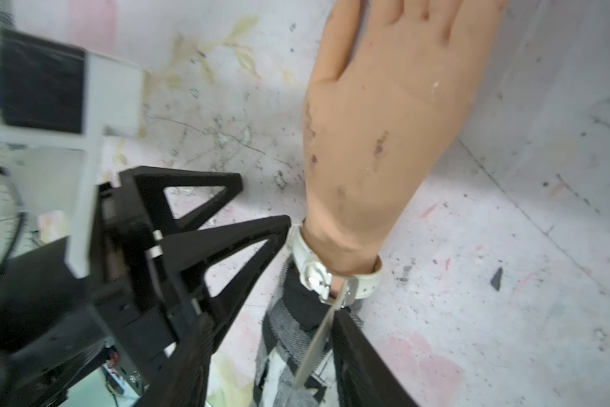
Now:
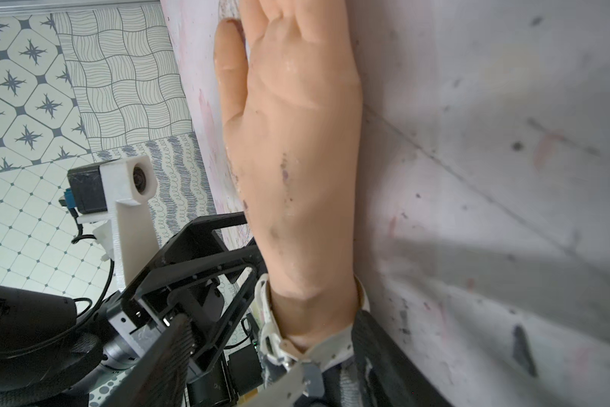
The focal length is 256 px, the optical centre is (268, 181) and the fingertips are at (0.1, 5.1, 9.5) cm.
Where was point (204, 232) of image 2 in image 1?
[156, 189]
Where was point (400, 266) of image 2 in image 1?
[423, 237]
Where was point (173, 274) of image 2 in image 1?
[208, 243]
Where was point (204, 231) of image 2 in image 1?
[156, 186]
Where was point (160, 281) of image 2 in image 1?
[196, 253]
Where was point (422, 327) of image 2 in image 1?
[422, 275]
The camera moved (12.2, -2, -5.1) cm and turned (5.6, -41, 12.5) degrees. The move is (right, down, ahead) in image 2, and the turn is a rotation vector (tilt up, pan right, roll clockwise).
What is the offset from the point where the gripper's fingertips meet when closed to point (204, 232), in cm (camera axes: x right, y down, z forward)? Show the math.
Same point in image 1: (156, 189)
Lens distortion: small
Without the rotation = (156, 189) rotated by (-5.6, 41, -12.5) degrees = (354, 217)
Shift in x = 354 - 204 = 150 px
Pixels from centre = 354 - 268 = 86 px
Depth = (focal length × move right - pixels from centre × move ahead) / shift = (256 × 12.2 - 86 × (-5.1)) / 150 = (3123.2 - (-438.6)) / 150 = 3561.8 / 150 = 23.7 cm
Right of the camera ≈ -5.9 cm
Down from the camera ≈ 4.4 cm
Offset = (right, down, depth) - fingertips = (-5.9, 4.4, 23.7) - (0.1, 5.1, 9.5) = (-6.0, -0.7, 14.2) cm
Between the fingers? no
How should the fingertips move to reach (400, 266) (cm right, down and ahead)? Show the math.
Same point in image 1: (423, 237)
Lens distortion: small
Without the rotation = (423, 237) rotated by (-5.6, 41, -12.5) degrees = (1156, 249)
Shift in x = 1156 - 400 = 756 px
Pixels from centre = 1156 - 268 = 888 px
Depth = (focal length × move right - pixels from centre × move ahead) / shift = (256 × 12.2 - 888 × (-5.1)) / 756 = (3123.2 - (-4528.8)) / 756 = 7652 / 756 = 10.1 cm
Right of the camera ≈ 5.2 cm
Down from the camera ≈ 3.1 cm
Offset = (right, down, depth) - fingertips = (5.2, 3.1, 10.1) - (0.1, 5.1, 9.5) = (5.1, -2.0, 0.6) cm
Between the fingers? no
